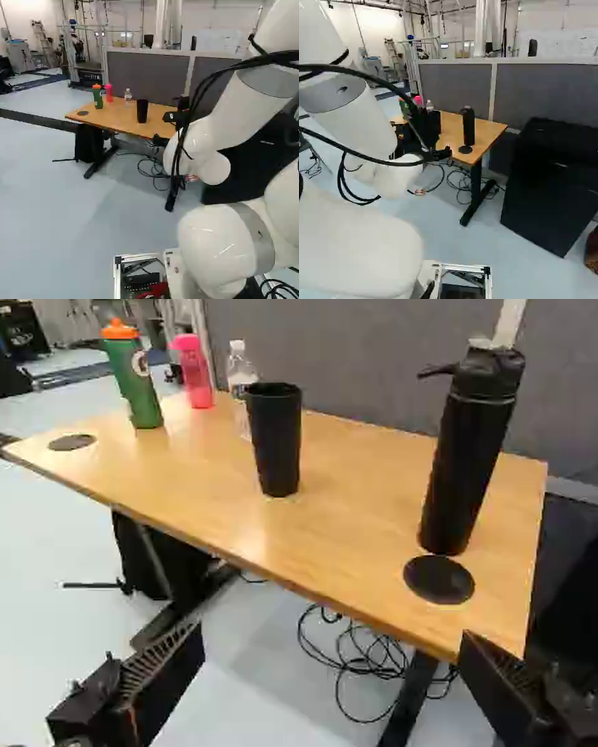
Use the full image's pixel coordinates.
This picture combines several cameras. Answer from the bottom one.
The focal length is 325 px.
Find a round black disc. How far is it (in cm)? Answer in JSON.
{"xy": [438, 579], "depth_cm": 43.2}
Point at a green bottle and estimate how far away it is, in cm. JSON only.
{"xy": [133, 380], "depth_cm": 71.7}
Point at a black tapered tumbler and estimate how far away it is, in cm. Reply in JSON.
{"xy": [273, 446], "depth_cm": 51.8}
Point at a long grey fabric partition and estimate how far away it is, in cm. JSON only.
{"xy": [345, 299], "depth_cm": 76.0}
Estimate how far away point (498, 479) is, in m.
0.664
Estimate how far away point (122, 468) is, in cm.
64.7
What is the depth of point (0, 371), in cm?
313.4
